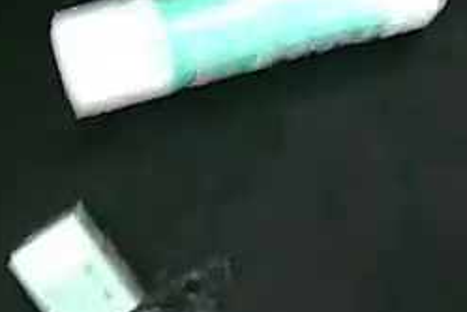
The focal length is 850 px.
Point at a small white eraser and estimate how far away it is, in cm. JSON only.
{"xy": [68, 269], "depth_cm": 17.7}
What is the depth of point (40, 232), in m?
0.191
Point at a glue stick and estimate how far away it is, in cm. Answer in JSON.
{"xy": [149, 44], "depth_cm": 17.2}
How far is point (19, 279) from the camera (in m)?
0.191
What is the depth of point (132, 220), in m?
0.194
